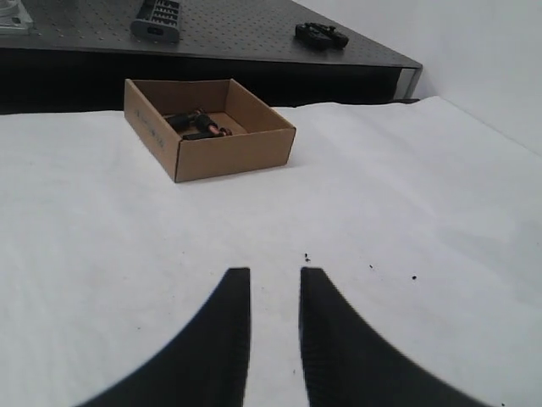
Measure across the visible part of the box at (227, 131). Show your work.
Real size ~ 18.5 cm
Edge pixels: (135, 131), (295, 131)
Apparent size = 295 - 135 = 160 px
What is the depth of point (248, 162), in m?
0.46
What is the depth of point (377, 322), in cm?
32.6
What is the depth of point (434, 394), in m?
0.06
